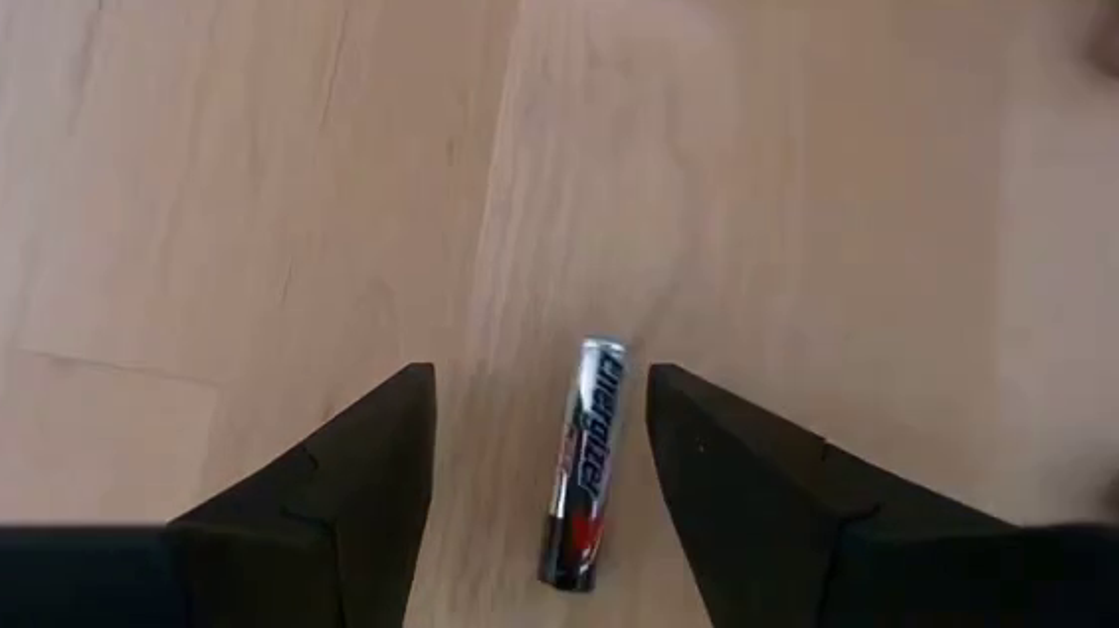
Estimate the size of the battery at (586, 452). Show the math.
True size ≈ 4.1 cm
Edges: (564, 588), (605, 340)
Size in the image = √((605 − 564)² + (588 − 340)²) = 251 px
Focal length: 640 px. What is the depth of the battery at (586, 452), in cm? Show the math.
Distance from the camera = focal length × true size / size in the image = 640 × 4.1 / 251 = 10.5 cm
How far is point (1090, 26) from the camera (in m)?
0.110
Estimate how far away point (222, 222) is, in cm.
12.2
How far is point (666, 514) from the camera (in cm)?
10.6
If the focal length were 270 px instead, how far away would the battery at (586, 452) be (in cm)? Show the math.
Distance from the camera = focal length × true size / size in the image = 270 × 4.1 / 251 = 4.4 cm
